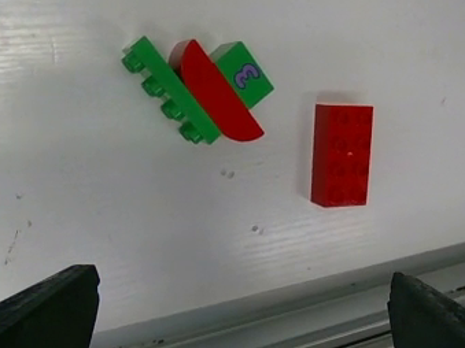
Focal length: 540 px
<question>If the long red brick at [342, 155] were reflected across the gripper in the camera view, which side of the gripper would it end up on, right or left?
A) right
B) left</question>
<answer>B</answer>
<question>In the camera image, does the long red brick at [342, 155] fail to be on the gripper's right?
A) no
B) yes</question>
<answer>A</answer>
